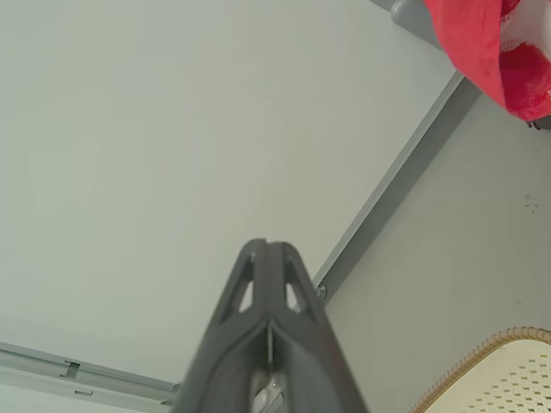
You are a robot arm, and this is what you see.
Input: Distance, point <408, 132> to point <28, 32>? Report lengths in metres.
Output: Approximately 0.659 m
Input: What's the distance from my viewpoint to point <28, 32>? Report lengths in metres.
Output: Approximately 0.683 m
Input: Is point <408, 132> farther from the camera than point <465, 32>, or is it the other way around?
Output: Point <408, 132>
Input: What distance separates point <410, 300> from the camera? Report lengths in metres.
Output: Approximately 0.812 m
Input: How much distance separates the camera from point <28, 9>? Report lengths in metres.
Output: Approximately 0.668 m
